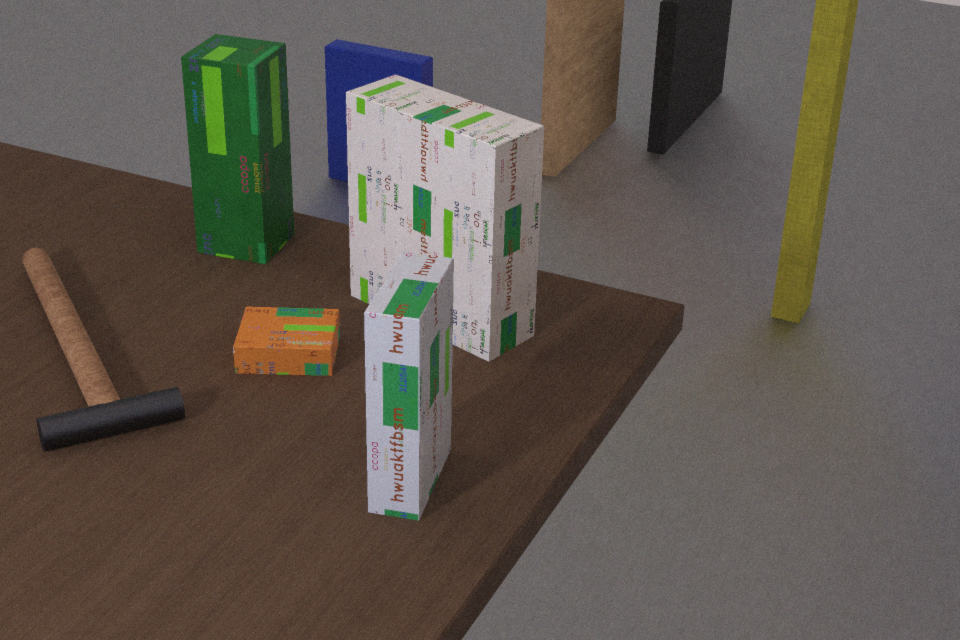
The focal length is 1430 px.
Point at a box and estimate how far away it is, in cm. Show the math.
Pixel: (287, 341)
Opposite edges: (236, 339), (337, 342)
Size in pixels = √((337 - 236)² + (342 - 339)²) = 101 px
Actual size ≈ 8.5 cm
Depth = focal length · actual size / size in pixels = 1430 · 8.5 / 101 = 120.3 cm
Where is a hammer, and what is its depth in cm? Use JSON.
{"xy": [90, 374], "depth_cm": 115.7}
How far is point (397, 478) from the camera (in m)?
1.026
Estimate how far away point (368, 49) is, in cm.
353.5
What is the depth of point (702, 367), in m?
2.957
